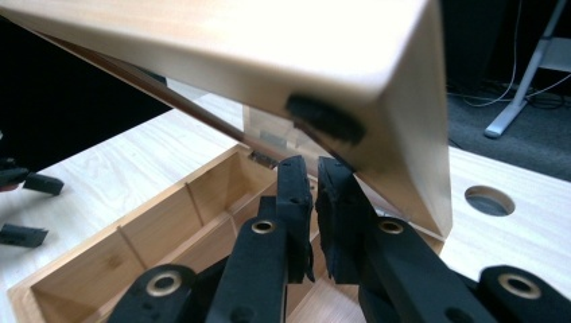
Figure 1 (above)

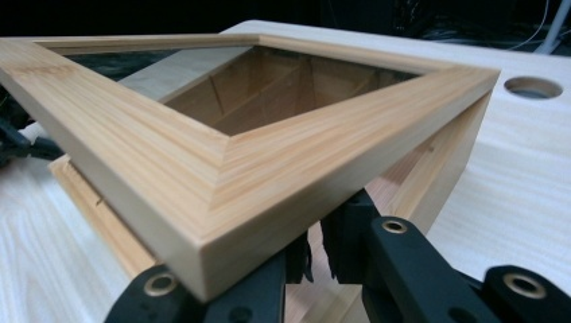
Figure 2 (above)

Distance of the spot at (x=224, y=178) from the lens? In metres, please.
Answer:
around 0.06 m
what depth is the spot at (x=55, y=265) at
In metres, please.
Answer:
around 0.24 m
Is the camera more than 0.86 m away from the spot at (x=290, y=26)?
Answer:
no
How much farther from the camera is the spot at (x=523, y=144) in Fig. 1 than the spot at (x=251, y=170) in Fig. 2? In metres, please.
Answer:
1.39 m
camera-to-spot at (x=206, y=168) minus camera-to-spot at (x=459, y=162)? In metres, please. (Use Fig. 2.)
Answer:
around -0.14 m
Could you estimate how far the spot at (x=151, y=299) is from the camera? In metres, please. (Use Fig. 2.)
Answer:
around 0.05 m
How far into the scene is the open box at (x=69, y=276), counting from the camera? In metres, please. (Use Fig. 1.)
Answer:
around 0.23 m
